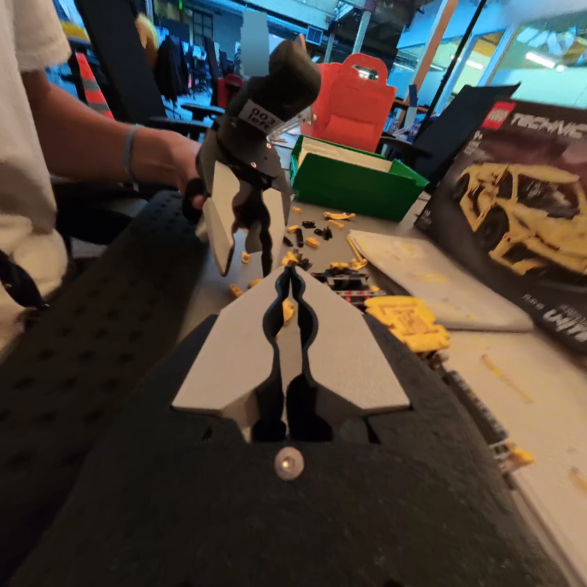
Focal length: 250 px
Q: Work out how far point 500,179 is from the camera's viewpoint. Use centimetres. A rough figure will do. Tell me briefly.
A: The camera sees point 500,179 at a depth of 44 centimetres.
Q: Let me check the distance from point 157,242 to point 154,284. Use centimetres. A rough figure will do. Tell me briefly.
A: Point 154,284 lies at a distance from point 157,242 of about 8 centimetres.
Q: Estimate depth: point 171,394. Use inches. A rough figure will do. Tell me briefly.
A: The depth of point 171,394 is 3 inches.
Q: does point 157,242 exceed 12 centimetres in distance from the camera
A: Yes.
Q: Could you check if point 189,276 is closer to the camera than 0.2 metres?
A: No.
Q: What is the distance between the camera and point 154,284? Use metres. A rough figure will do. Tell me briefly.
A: Seen from the camera, point 154,284 lies at a depth of 0.24 metres.
